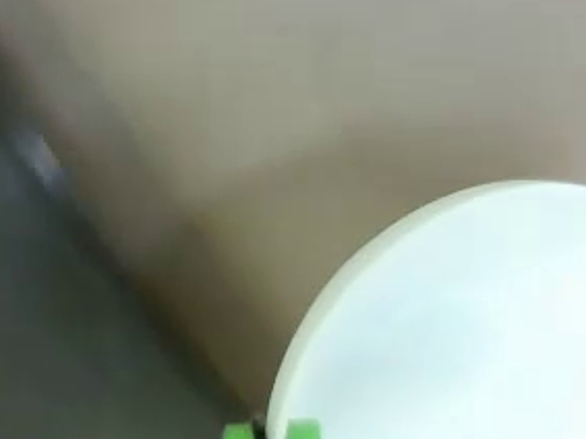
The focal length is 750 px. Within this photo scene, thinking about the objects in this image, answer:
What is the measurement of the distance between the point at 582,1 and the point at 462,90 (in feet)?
0.184

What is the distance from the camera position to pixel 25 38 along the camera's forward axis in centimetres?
20.7

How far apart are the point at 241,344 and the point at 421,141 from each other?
0.091 m

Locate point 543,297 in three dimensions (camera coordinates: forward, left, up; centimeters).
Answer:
(16.5, -5.7, -1.8)

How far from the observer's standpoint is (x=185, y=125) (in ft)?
0.743

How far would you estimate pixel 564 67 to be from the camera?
248mm

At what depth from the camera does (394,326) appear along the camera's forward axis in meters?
0.162

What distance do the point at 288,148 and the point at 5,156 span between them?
0.287 feet

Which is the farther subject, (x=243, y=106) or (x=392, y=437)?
(x=243, y=106)

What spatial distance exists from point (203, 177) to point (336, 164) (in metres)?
0.043

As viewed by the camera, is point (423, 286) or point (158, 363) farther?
point (158, 363)

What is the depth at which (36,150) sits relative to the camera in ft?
0.704

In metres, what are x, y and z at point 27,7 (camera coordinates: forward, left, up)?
(0.205, 0.077, 0.062)

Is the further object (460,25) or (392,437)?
(460,25)

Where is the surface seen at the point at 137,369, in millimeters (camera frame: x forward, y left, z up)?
(236, 49, -49)

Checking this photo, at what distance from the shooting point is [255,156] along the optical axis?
0.769ft

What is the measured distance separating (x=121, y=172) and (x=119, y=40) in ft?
0.134

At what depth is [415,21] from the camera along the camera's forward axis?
232 mm

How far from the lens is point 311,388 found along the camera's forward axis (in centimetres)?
15.6

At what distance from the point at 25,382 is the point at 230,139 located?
4.00 inches

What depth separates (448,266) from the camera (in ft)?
0.523
